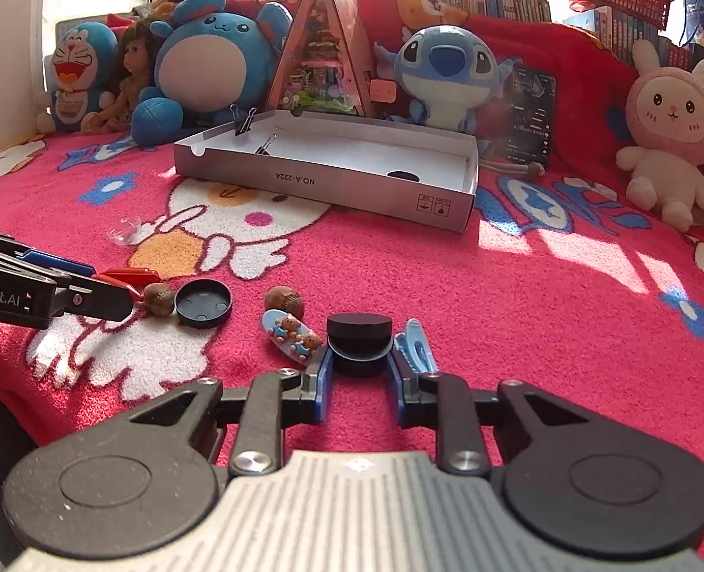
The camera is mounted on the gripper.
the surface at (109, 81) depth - 523 millimetres
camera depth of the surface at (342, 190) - 296 millimetres
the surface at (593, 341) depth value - 190 millimetres
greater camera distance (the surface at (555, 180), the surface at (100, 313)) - the surface at (555, 180)
